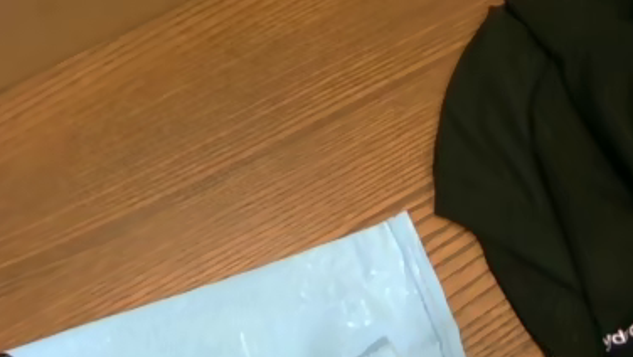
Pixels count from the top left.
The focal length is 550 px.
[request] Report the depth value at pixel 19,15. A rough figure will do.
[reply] 40 cm.
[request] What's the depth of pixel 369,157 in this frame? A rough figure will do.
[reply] 40 cm.
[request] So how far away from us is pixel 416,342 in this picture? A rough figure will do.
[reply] 34 cm.
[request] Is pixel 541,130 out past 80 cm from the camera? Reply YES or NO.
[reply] NO.
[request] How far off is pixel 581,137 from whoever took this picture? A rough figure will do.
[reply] 38 cm.
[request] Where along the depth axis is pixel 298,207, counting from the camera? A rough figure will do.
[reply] 38 cm.
